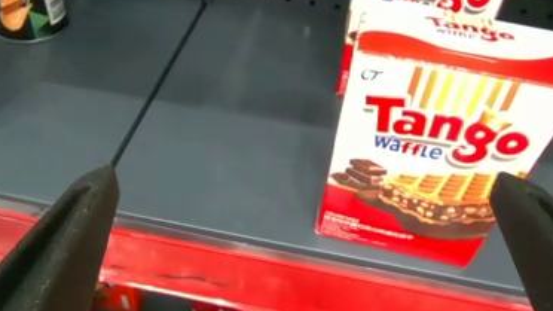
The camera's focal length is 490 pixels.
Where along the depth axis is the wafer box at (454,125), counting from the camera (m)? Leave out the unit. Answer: 0.237
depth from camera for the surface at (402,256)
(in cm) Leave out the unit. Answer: 31.3
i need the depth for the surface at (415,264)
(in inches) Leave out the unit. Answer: 12.2
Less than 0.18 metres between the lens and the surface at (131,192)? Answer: No.
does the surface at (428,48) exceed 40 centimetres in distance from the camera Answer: No.
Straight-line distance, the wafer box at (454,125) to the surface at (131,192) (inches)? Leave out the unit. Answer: 8.5
